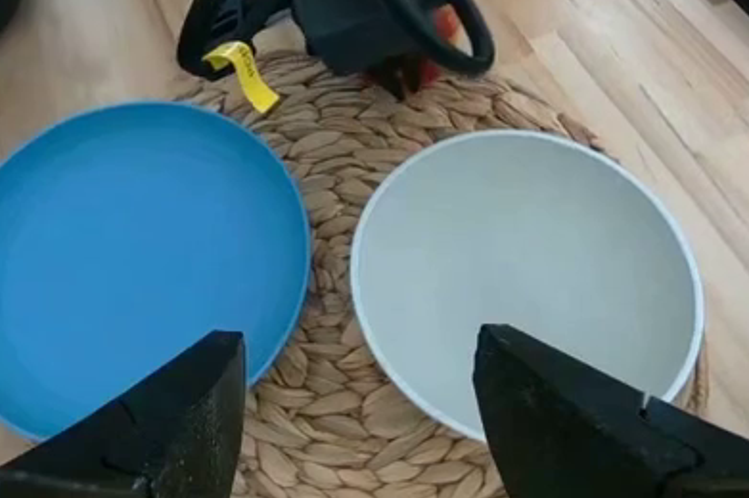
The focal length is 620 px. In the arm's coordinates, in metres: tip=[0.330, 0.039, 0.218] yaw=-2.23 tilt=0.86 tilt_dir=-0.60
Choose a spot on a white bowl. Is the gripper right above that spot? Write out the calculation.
White bowl: pixel (516, 234)
Spot straight below the gripper: (361, 487)
Error right in the picture ≈ 0.085 m
Error up in the picture ≈ 0.118 m
Picture right, in the arm's axes = (cos(yaw), sin(yaw)) = (cos(-2.23), sin(-2.23)) = (-0.612, -0.790)
Picture up, in the arm's axes = (-sin(yaw), cos(yaw)) = (0.790, -0.612)
Move = error right × picture right + error up × picture up = 0.085 × (-0.612, -0.790) + 0.118 × (0.790, -0.612) = (0.041, -0.139) m
Goal = tip + move = (0.330, 0.039) + (0.041, -0.139) = (0.371, -0.100) m
Distance to move = √(0.041² + (-0.139)²) = 0.145 m
Lined up (within 0.02 m)? 0.145 ≥ 0.02, so no
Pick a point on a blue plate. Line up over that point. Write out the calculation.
Blue plate: pixel (129, 248)
Spot straight below the gripper: (361, 487)
Error right in the picture ≈ -0.126 m
Error up in the picture ≈ 0.126 m
Picture right, in the arm's axes = (cos(yaw), sin(yaw)) = (cos(-2.23), sin(-2.23)) = (-0.612, -0.790)
Picture up, in the arm's axes = (-sin(yaw), cos(yaw)) = (0.790, -0.612)
Move = error right × picture right + error up × picture up = -0.126 × (-0.612, -0.790) + 0.126 × (0.790, -0.612) = (0.177, 0.022) m
Goal = tip + move = (0.330, 0.039) + (0.177, 0.022) = (0.507, 0.061) m
Distance to move = √(0.177² + 0.022²) = 0.178 m
Lined up before moving (within 0.02 m)? 0.178 ≥ 0.02, so no
